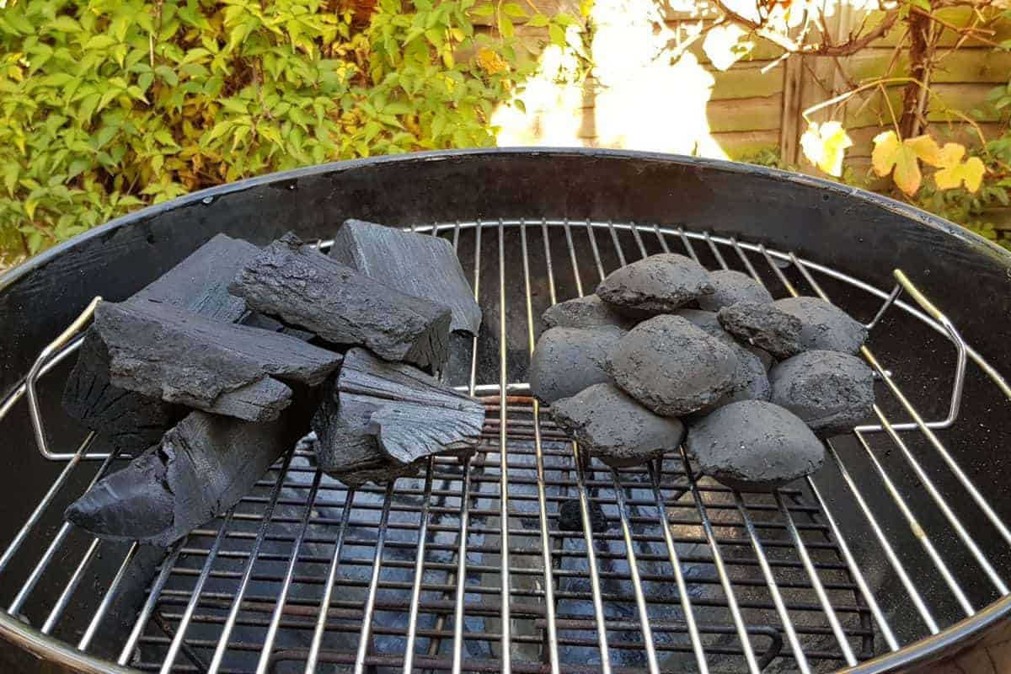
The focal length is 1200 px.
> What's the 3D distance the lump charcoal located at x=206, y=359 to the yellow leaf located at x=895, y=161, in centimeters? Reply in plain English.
Best guess: 81.4 cm.
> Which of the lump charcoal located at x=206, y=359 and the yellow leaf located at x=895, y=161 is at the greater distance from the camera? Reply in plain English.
The yellow leaf is the more distant one.
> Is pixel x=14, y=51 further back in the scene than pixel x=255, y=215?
yes
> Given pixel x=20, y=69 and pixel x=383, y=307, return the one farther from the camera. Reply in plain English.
Pixel x=20, y=69, by depth.
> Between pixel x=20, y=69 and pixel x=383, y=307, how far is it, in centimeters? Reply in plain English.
Approximately 70.8 cm.
